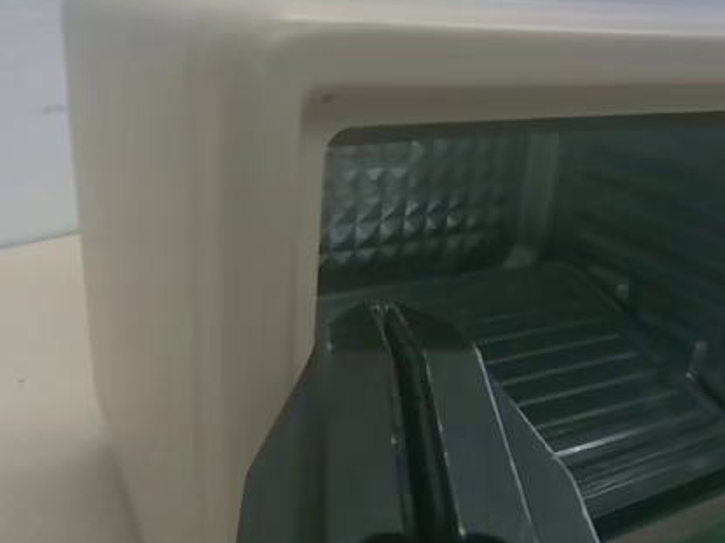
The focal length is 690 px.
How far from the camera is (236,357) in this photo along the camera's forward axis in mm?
106

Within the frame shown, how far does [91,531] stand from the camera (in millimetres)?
241

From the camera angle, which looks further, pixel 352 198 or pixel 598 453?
pixel 352 198

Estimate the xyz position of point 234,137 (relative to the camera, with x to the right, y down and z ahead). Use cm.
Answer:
(-1.8, -1.9, 9.7)

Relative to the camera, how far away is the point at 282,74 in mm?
94

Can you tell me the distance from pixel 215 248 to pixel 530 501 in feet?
0.204

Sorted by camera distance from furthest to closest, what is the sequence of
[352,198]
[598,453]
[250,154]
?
[352,198]
[598,453]
[250,154]

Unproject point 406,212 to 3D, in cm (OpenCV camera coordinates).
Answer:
(2.3, -3.2, 37.3)

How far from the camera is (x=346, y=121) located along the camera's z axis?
3.94 inches

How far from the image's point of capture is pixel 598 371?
0.299 m

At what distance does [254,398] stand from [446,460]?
1.97 inches

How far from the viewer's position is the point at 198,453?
12.7 centimetres

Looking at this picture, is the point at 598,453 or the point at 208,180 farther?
the point at 598,453

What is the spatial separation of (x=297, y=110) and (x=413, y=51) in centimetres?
1.9

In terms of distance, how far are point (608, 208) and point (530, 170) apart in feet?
0.169

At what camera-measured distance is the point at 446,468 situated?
6.4 cm

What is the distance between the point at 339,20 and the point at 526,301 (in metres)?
0.283

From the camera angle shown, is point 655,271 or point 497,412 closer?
point 497,412

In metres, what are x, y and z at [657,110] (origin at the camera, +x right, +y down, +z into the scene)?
(0.054, -0.030, 0.130)

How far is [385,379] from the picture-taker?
2.98 inches

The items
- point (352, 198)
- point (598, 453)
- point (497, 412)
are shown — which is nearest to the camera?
point (497, 412)

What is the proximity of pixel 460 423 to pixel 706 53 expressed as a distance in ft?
0.313

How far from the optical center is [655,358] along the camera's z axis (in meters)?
0.312
